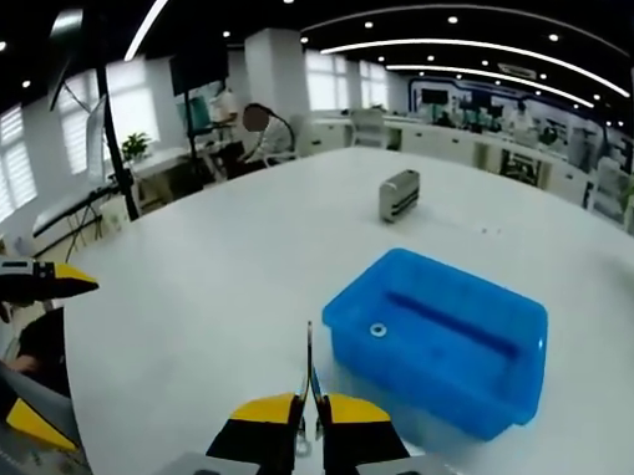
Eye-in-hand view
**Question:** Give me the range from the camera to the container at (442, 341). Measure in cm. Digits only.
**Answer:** 20.9

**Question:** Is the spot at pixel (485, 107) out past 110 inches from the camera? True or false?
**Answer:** true

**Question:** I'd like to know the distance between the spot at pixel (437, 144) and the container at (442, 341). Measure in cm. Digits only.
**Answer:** 260.2

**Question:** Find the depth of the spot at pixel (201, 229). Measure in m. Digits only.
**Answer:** 0.464

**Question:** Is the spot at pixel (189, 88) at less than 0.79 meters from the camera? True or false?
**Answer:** false

